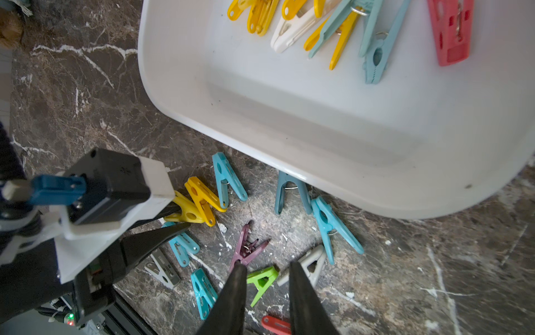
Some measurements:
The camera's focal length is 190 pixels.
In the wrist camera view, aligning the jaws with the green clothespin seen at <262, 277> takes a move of 0.005 metres to the left and 0.094 metres down.
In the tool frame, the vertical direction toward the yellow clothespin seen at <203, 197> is down.
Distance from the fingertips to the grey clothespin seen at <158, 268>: 0.220 metres.
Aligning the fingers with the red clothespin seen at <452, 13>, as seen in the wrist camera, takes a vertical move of 0.115 metres up.
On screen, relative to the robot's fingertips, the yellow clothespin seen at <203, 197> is higher.
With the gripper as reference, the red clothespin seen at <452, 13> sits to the right.
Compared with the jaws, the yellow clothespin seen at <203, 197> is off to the left.
